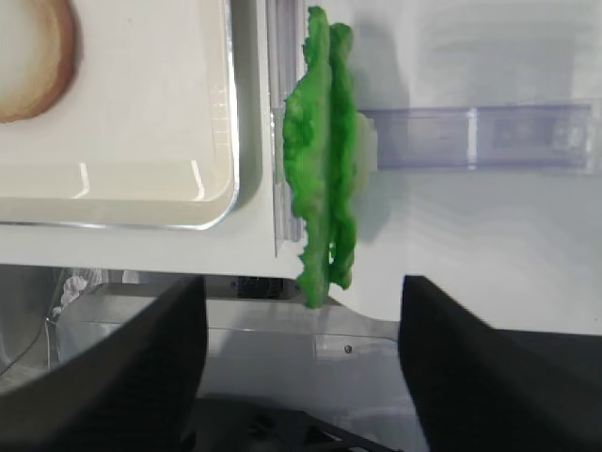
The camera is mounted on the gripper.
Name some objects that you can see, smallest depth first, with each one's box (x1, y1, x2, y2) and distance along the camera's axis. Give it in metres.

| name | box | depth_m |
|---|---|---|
| green lettuce leaf | [283, 8, 332, 308] | 0.145 |
| clear plastic holder | [267, 0, 602, 253] | 0.247 |
| brown bread bun | [0, 0, 74, 122] | 0.256 |
| white tray | [0, 0, 239, 229] | 0.279 |

